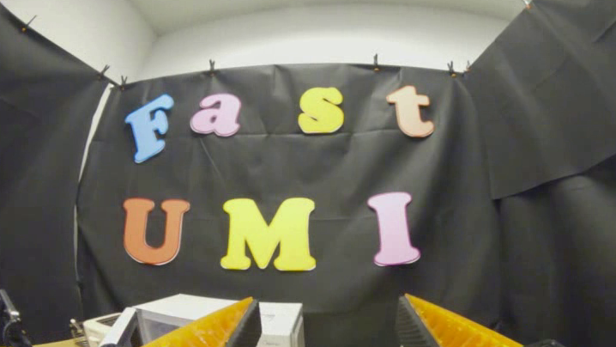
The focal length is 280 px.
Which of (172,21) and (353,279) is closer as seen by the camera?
(353,279)

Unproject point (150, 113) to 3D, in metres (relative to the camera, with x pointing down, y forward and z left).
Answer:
(-0.315, 1.066, 0.707)

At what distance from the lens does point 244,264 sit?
3.067 feet

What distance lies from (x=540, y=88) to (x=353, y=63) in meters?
0.864

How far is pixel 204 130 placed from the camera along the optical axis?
108.9 cm

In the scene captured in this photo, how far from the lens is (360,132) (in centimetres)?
111.0

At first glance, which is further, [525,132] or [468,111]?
[468,111]

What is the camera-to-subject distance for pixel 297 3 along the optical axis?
1.708 meters

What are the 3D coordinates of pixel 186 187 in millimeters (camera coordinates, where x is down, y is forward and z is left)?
(57, 1011, 480)

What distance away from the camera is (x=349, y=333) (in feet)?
2.668

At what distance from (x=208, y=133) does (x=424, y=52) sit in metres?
1.310

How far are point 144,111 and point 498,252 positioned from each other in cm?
161.4

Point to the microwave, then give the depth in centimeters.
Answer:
(282,345), 47.4 centimeters

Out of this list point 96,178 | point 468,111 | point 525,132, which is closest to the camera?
point 525,132

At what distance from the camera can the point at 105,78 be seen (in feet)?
3.380

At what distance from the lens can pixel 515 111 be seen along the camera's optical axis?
77.4 centimetres

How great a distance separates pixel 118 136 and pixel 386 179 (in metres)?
1.168

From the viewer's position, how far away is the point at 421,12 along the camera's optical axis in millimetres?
1606
